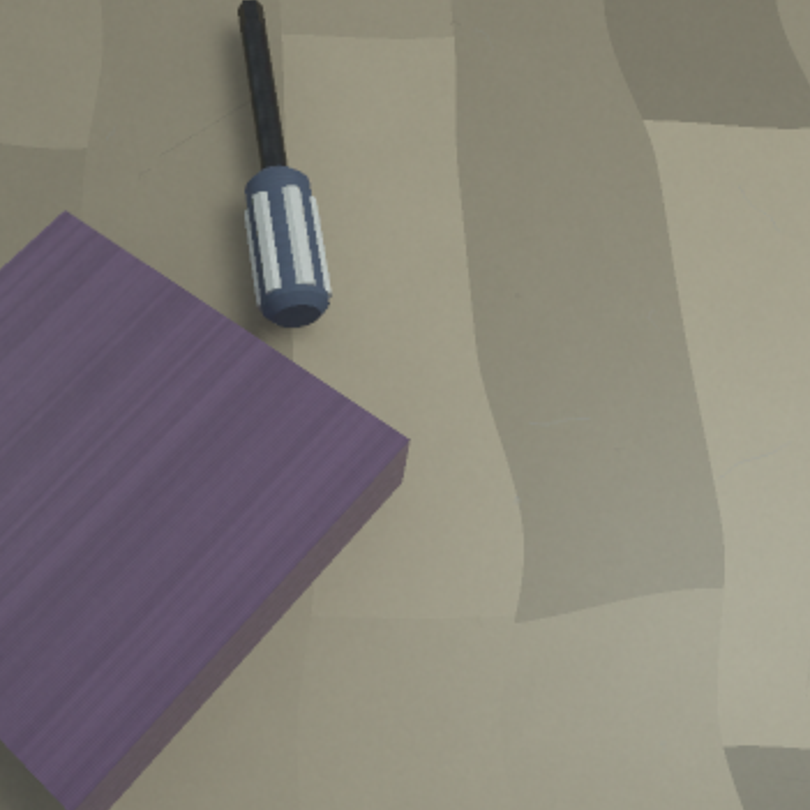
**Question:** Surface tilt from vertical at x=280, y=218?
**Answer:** 82°.

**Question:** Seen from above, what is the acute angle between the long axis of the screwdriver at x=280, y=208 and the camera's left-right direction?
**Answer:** 80°.

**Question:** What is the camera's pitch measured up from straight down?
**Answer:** 23°.

